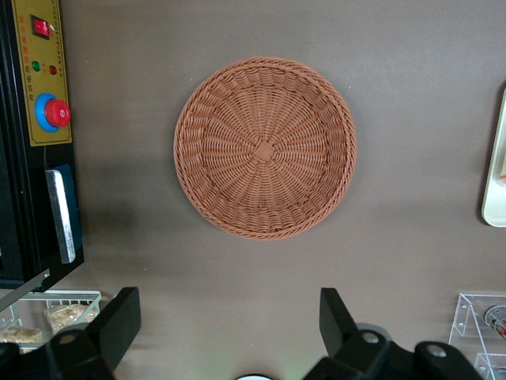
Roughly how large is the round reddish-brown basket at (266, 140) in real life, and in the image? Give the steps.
True span ≈ 29.0 cm
Opposite edges: (265, 57), (265, 239)
Apparent span = 239 - 57 = 182 px
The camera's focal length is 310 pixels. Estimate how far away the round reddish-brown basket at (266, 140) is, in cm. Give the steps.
Distance from the camera = focal length · true span / apparent span = 310 · 29.0 / 182 = 49.4 cm
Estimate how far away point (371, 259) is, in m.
0.59
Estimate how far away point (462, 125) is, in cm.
51.9
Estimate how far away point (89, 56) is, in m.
0.52
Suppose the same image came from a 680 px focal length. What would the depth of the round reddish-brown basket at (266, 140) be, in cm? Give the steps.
Distance from the camera = focal length · true span / apparent span = 680 · 29.0 / 182 = 108.4 cm
